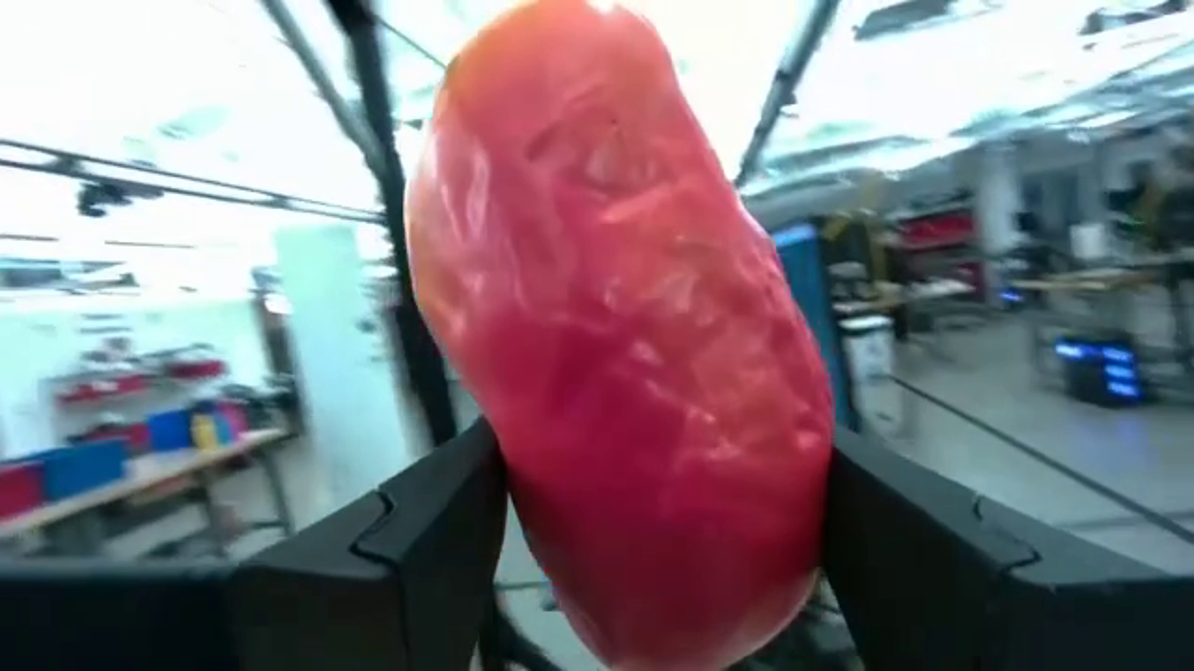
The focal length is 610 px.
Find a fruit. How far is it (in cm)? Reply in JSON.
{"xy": [625, 336], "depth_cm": 8.0}
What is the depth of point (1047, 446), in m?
3.208
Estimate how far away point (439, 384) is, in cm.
72.6
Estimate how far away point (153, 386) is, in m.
3.566
